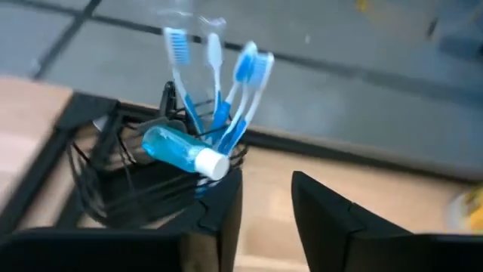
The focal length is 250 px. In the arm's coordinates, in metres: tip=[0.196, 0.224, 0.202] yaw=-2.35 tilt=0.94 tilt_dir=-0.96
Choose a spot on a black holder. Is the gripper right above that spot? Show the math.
Black holder: at (132, 177)
Where the gripper would land: (209, 249)
Error right in the picture ≈ -0.101 m
Error up in the picture ≈ 0.076 m
Picture right, in the arm's axes = (cos(yaw), sin(yaw)) = (cos(-2.35), sin(-2.35)) = (-0.703, -0.711)
Picture up, in the arm's axes = (-sin(yaw), cos(yaw)) = (0.711, -0.703)
Move = error right × picture right + error up × picture up = -0.101 × (-0.703, -0.711) + 0.076 × (0.711, -0.703) = (0.125, 0.018) m
Goal = tip + move = (0.196, 0.224) + (0.125, 0.018) = (0.321, 0.242) m
Distance to move = √(0.125² + 0.018²) = 0.126 m
Lined up (within 0.02 m)? 0.126 ≥ 0.02, so no
